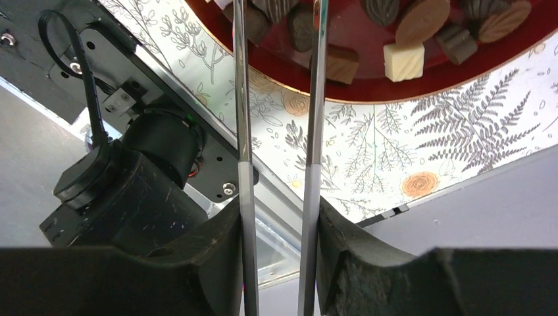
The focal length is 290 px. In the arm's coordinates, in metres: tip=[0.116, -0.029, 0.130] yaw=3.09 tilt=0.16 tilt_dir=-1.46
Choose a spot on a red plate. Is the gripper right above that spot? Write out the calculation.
Red plate: at (357, 34)
Where the gripper would land: (285, 85)
Error right in the picture ≈ 0.055 m
Error up in the picture ≈ 0.044 m
Picture right, in the arm's axes = (cos(yaw), sin(yaw)) = (cos(3.09), sin(3.09)) = (-0.999, 0.052)
Picture up, in the arm's axes = (-sin(yaw), cos(yaw)) = (-0.052, -0.999)
Move = error right · picture right + error up · picture up = 0.055 · (-0.999, 0.052) + 0.044 · (-0.052, -0.999) = (-0.057, -0.041) m
Goal = tip + move = (0.116, -0.029) + (-0.057, -0.041) = (0.059, -0.070) m
Distance to move = √((-0.057)² + (-0.041)²) = 0.070 m
Lined up (within 0.02 m)? 0.070 ≥ 0.02, so no
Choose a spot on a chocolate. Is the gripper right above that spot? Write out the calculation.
Chocolate: at (425, 18)
Where the gripper would land: (285, 85)
Error right in the picture ≈ 0.095 m
Error up in the picture ≈ 0.060 m
Picture right, in the arm's axes = (cos(yaw), sin(yaw)) = (cos(3.09), sin(3.09)) = (-0.999, 0.052)
Picture up, in the arm's axes = (-sin(yaw), cos(yaw)) = (-0.052, -0.999)
Move = error right · picture right + error up · picture up = 0.095 · (-0.999, 0.052) + 0.060 · (-0.052, -0.999) = (-0.098, -0.055) m
Goal = tip + move = (0.116, -0.029) + (-0.098, -0.055) = (0.018, -0.084) m
Distance to move = √((-0.098)² + (-0.055)²) = 0.112 m
Lined up (within 0.02 m)? 0.112 ≥ 0.02, so no
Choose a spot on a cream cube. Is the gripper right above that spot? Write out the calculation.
Cream cube: at (403, 58)
Where the gripper would land: (285, 85)
Error right in the picture ≈ 0.089 m
Error up in the picture ≈ 0.031 m
Picture right, in the arm's axes = (cos(yaw), sin(yaw)) = (cos(3.09), sin(3.09)) = (-0.999, 0.052)
Picture up, in the arm's axes = (-sin(yaw), cos(yaw)) = (-0.052, -0.999)
Move = error right · picture right + error up · picture up = 0.089 · (-0.999, 0.052) + 0.031 · (-0.052, -0.999) = (-0.091, -0.026) m
Goal = tip + move = (0.116, -0.029) + (-0.091, -0.026) = (0.025, -0.055) m
Distance to move = √((-0.091)² + (-0.026)²) = 0.095 m
Lined up (within 0.02 m)? 0.095 ≥ 0.02, so no
